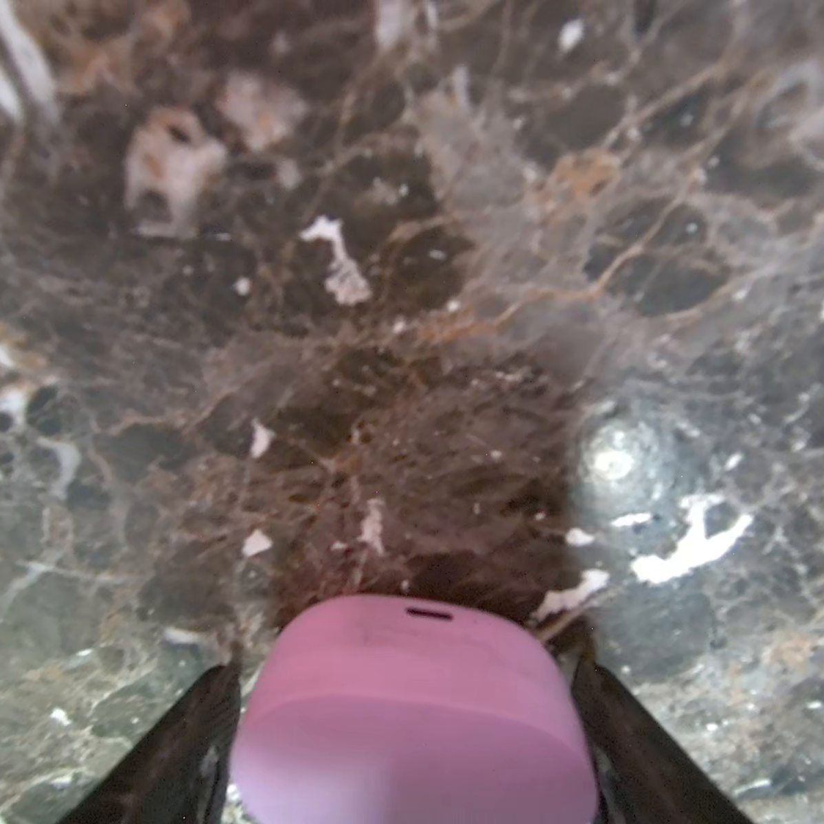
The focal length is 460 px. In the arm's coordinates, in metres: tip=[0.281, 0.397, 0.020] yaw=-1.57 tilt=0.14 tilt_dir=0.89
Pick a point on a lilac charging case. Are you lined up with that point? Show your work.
Lilac charging case: pixel (409, 719)
Where the gripper would land: (399, 673)
Gap right in the image ~ 0.004 m
Gap up in the image ~ 0.019 m (as if seen from straight overhead; perspective puts the point's pixel below the landing spot)
Image right, in the arm's axes = (cos(yaw), sin(yaw)) = (cos(-1.57), sin(-1.57)) = (0.001, -1.000)
Image up, in the arm's axes = (-sin(yaw), cos(yaw)) = (1.000, 0.001)
Move = gap right * image right + gap up * image up = 0.004 * (0.001, -1.000) + 0.019 * (1.000, 0.001) = (0.019, -0.004) m
New position = tip + move = (0.281, 0.397) + (0.019, -0.004) = (0.300, 0.393) m
Length of the move = sqrt(0.019**2 + (-0.004)**2) = 0.019 m
Lined up (within 0.02 m)? 0.019 < 0.02, so yes
